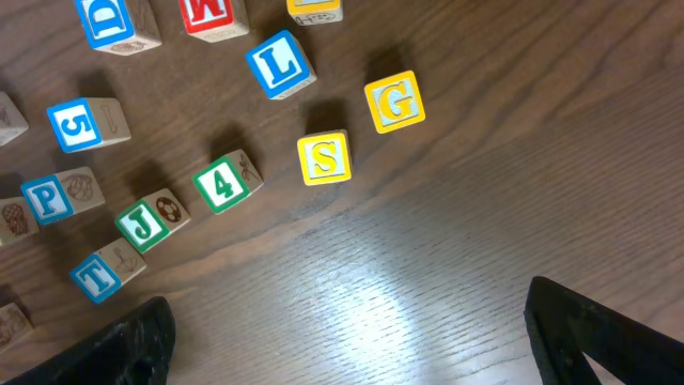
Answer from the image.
Question: Does the red-lettered cube at pixel (215, 17) fall outside a 29 centimetres radius around the gripper's fingertips? (Y/N)
Answer: N

Question: Would the fingertips go beyond being level with the small wooden cube at pixel (155, 217) if the gripper moved 7.7 centimetres the way it points? (Y/N)
Answer: N

Question: Which side of the image should the small wooden cube at pixel (155, 217) move toward to become horizontally centred?
Answer: right

